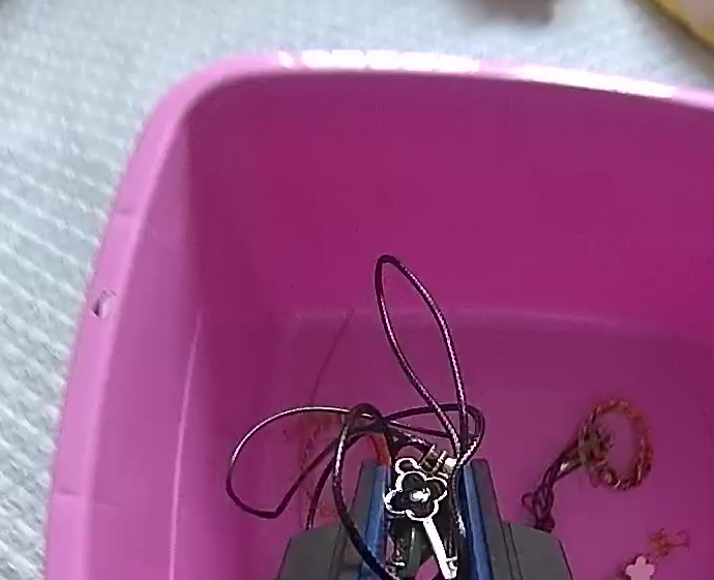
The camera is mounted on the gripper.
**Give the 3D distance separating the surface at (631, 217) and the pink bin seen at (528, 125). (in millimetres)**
85 millimetres.

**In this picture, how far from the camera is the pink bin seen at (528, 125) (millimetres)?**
251 millimetres.

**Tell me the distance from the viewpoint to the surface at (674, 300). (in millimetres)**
354 millimetres.

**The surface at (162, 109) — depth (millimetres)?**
232 millimetres.

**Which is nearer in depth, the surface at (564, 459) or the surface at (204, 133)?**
The surface at (204, 133).

